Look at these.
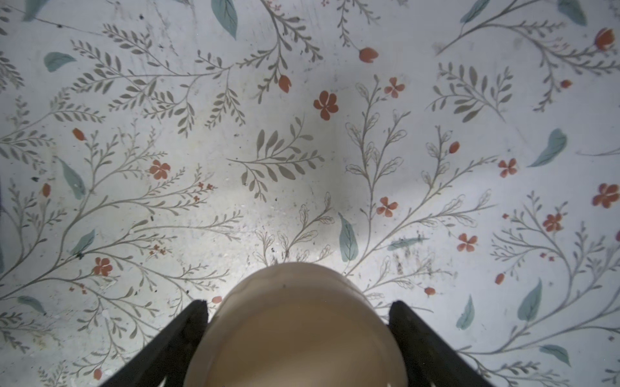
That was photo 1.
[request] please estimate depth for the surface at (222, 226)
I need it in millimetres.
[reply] Around 164 mm
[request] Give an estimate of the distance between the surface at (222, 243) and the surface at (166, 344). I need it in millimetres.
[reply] Around 98 mm
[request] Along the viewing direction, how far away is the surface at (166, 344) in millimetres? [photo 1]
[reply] Around 70 mm
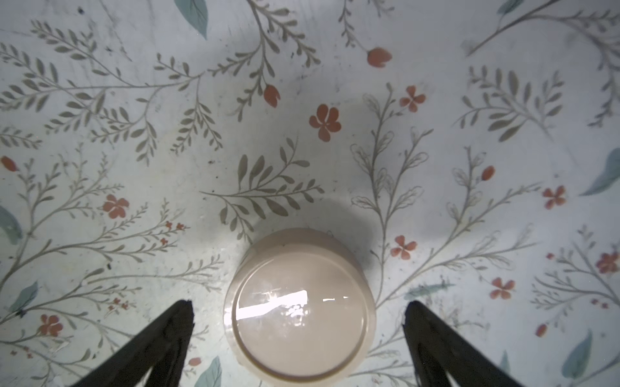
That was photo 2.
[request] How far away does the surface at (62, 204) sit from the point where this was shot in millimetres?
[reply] Around 126 mm
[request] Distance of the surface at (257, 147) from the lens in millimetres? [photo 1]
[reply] Around 154 mm
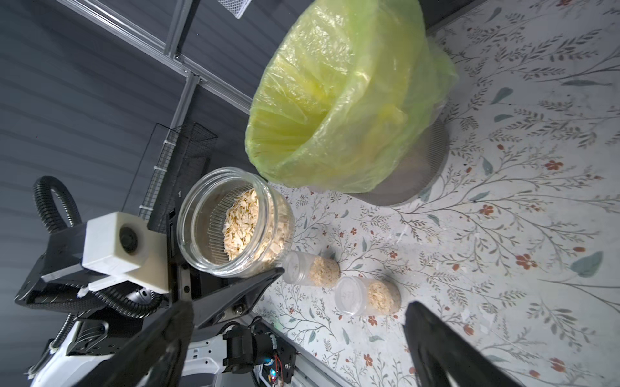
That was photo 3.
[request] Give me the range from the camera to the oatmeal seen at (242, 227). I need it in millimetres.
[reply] Around 189 mm
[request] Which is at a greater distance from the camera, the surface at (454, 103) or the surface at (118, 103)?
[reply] The surface at (118, 103)
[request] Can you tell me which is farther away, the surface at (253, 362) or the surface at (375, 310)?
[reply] The surface at (253, 362)
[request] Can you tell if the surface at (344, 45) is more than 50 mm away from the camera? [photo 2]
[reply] Yes
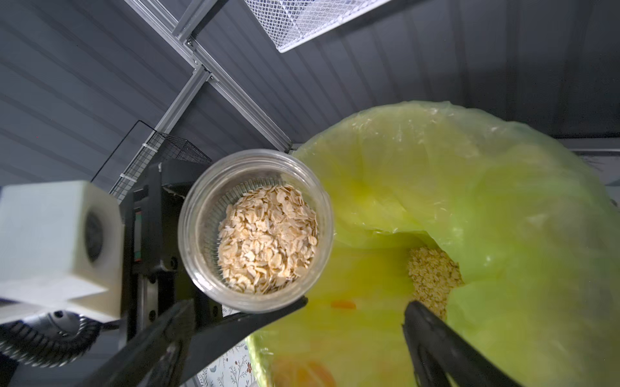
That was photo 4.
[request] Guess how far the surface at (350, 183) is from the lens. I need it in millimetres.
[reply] Around 264 mm
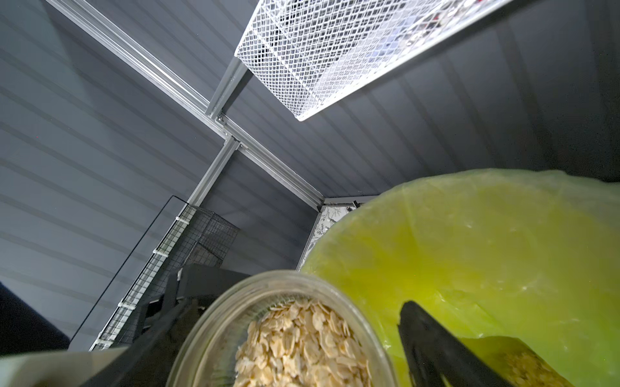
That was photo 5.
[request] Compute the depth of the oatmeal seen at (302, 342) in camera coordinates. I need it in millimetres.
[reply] Around 97 mm
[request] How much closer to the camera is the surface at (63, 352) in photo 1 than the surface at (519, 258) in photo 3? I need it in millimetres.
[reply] 104 mm
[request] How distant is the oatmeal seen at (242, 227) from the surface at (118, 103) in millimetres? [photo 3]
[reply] Around 745 mm
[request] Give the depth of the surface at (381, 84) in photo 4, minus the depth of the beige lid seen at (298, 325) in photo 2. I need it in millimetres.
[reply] 324 mm
